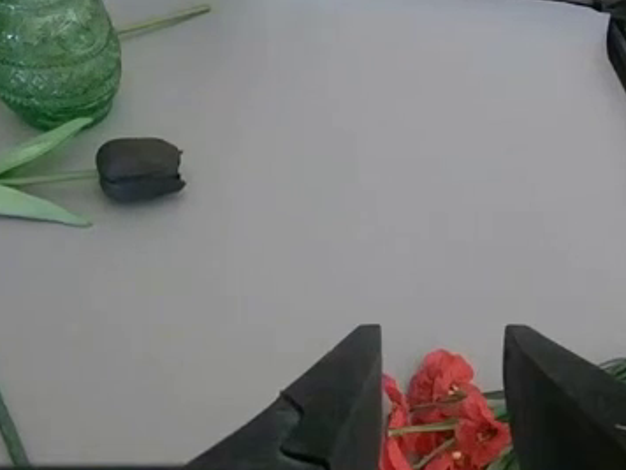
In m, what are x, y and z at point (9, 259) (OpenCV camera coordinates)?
(-0.154, 0.013, 0.316)

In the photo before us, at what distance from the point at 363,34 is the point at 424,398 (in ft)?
0.989

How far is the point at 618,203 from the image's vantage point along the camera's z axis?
39.2cm

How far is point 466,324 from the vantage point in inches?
12.70

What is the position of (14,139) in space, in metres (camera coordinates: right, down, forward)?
(-0.172, -0.055, 0.359)

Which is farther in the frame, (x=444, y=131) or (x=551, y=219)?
(x=444, y=131)

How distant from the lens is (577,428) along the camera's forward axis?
2.67 inches

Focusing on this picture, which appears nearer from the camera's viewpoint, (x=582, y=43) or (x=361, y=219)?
(x=361, y=219)

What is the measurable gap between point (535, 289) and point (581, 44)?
282mm

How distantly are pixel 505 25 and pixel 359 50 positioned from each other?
5.86 inches

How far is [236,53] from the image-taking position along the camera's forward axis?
1.399 feet

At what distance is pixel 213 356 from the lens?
29.8 centimetres

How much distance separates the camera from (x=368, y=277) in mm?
334

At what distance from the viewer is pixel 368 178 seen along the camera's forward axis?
1.233 ft

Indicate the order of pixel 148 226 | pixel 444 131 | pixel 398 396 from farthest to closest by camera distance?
pixel 444 131
pixel 148 226
pixel 398 396

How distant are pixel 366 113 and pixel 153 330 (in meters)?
0.211

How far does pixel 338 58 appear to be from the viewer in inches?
17.28

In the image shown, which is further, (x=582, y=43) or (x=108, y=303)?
(x=582, y=43)

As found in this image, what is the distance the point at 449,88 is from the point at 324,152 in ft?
0.416

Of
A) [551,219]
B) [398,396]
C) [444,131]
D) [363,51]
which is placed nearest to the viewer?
[398,396]

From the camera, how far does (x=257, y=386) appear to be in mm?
291

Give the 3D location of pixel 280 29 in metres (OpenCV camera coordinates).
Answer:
(-0.023, -0.159, 0.450)

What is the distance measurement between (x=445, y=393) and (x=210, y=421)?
11.6 cm
